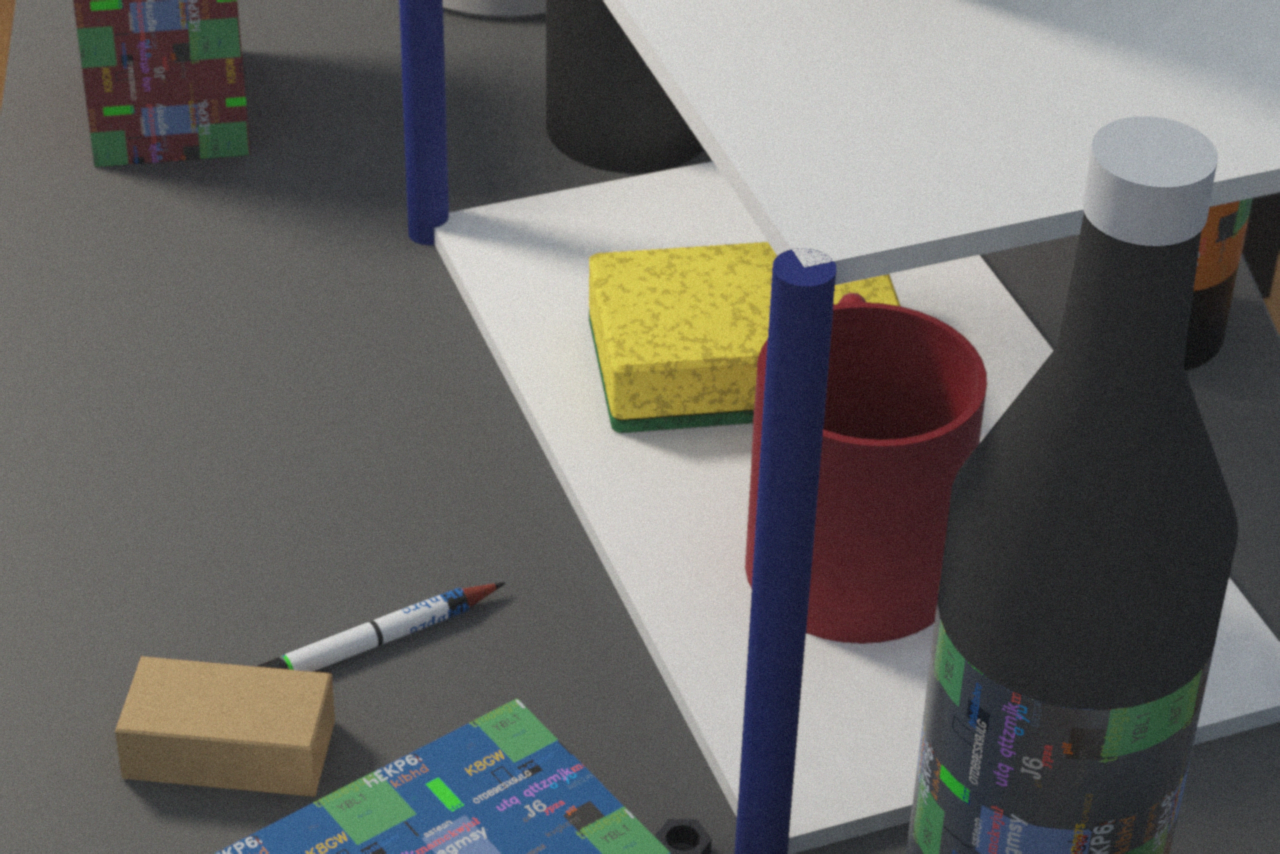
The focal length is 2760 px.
(1) please estimate depth for the mug @ 883,480
Answer in inches.
Solution: 35.4in.
(2) Estimate the camera's range to the box @ 226,726. Answer in inches.
Solution: 35.0in.
(3) How far is the bottle @ 1086,548 from where the picture was taken (inches)?
Solution: 27.5in.
